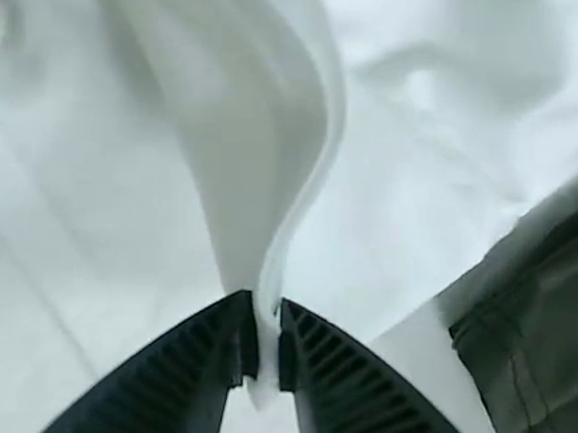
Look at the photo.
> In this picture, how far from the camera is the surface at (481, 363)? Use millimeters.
174 mm.
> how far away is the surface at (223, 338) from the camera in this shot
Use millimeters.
115 mm.
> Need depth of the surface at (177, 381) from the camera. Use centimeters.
10.1 cm.
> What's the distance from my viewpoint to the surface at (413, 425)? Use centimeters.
9.0 cm.
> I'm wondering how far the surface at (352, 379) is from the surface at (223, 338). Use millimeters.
27 mm.
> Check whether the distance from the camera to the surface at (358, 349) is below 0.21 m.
Yep.
